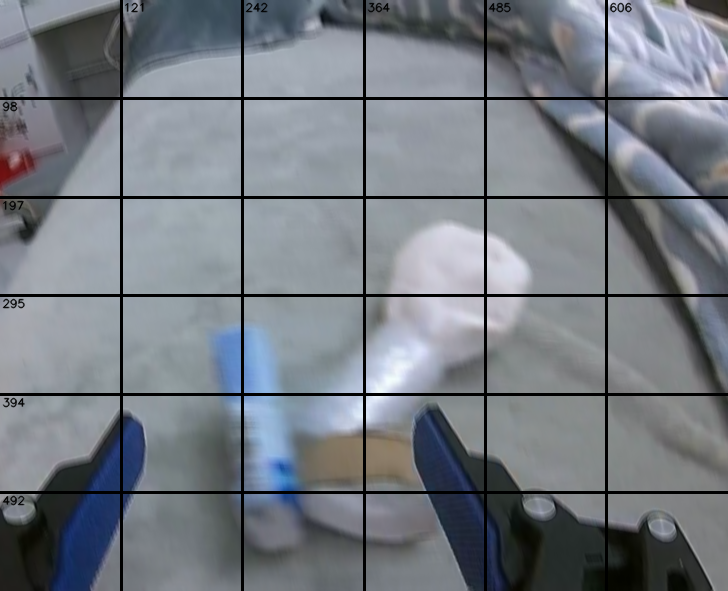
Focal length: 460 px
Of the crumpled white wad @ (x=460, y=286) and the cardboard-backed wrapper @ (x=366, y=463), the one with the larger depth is the crumpled white wad.
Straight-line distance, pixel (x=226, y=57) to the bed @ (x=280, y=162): 17.6 inches.
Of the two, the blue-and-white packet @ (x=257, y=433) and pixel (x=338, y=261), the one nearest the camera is the blue-and-white packet @ (x=257, y=433).
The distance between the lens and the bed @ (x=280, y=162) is 14.9 inches.
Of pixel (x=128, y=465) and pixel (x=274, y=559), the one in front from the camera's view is pixel (x=128, y=465).
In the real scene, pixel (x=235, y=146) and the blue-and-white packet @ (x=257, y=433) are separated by 13.3 inches, point to point.
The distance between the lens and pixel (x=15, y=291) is 10.8 inches.
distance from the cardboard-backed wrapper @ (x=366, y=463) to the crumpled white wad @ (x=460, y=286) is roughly 4.0 inches
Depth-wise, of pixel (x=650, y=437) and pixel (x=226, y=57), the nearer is pixel (x=650, y=437).
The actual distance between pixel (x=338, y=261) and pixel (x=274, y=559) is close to 7.0 inches.
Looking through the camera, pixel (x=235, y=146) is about 15.9 inches away.
